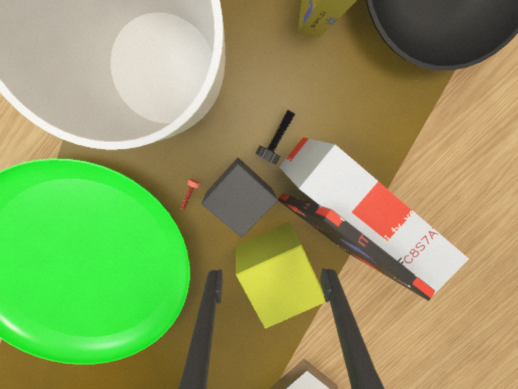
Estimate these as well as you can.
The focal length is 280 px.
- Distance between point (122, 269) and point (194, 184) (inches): 4 in
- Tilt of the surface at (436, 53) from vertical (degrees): 47 degrees
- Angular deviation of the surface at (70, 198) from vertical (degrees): 90 degrees
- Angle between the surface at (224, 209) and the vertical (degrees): 90 degrees
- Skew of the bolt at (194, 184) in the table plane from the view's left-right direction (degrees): 64 degrees
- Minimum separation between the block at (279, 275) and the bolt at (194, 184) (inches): 2 in
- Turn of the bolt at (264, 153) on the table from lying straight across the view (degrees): 61 degrees
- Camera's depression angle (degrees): 75 degrees
